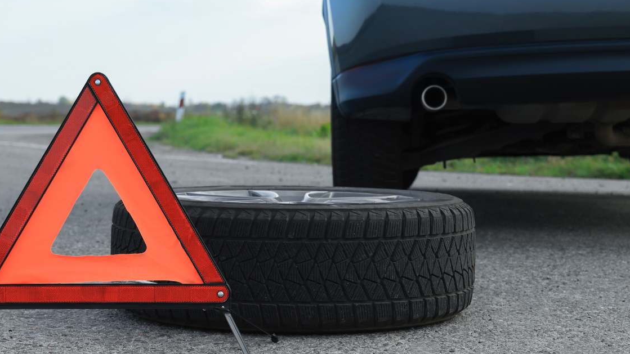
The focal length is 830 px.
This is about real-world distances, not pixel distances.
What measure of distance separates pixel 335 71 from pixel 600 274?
1259mm

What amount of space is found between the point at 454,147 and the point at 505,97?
2.33ft

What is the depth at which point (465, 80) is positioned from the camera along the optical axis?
110 inches

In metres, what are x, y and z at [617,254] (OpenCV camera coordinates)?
(1.18, 0.30, 3.25)

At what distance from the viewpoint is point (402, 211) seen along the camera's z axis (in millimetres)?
2034

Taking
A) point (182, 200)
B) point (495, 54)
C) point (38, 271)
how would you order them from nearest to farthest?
point (38, 271)
point (182, 200)
point (495, 54)

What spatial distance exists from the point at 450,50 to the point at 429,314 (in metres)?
1.03

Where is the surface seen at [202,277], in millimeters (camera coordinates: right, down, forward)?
(-247, 222, 1847)

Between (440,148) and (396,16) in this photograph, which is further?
(440,148)

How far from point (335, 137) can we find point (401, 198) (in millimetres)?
1064

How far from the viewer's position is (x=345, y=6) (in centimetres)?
301

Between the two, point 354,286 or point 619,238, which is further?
point 619,238

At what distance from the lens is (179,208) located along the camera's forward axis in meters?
1.88

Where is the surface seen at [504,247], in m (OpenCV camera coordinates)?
(0.77, 0.29, 3.39)

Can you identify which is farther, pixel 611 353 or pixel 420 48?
pixel 420 48

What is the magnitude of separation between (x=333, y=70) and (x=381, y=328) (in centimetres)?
151

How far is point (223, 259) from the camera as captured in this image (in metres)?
2.01

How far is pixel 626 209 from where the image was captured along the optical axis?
16.3 feet

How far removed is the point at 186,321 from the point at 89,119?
1.82 feet

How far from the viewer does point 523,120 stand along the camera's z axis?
3.14 m

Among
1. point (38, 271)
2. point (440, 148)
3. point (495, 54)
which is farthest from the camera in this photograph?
point (440, 148)

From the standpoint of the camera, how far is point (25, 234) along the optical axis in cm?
187

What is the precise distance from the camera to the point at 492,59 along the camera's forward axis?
2739 millimetres
